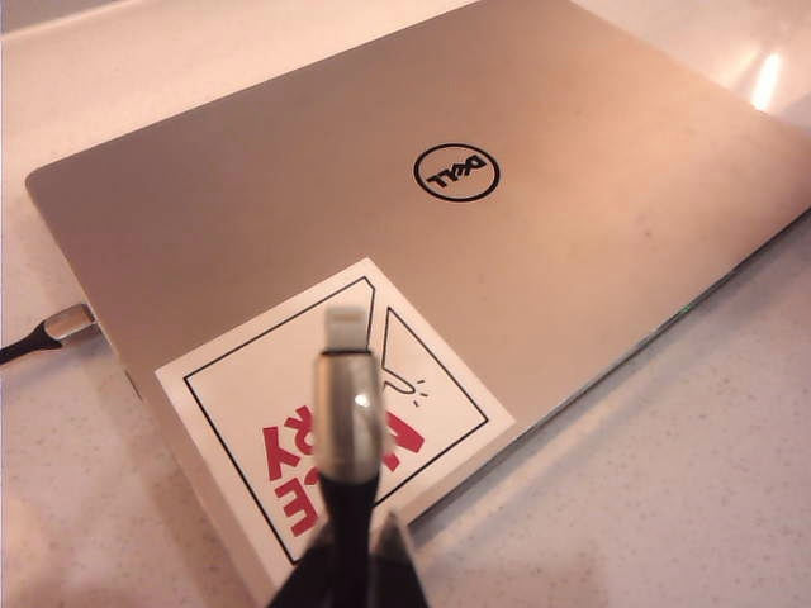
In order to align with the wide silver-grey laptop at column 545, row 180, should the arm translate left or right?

My answer: right.

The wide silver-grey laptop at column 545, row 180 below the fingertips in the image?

No.

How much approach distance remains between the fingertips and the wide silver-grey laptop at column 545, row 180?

Still 0.198 meters.

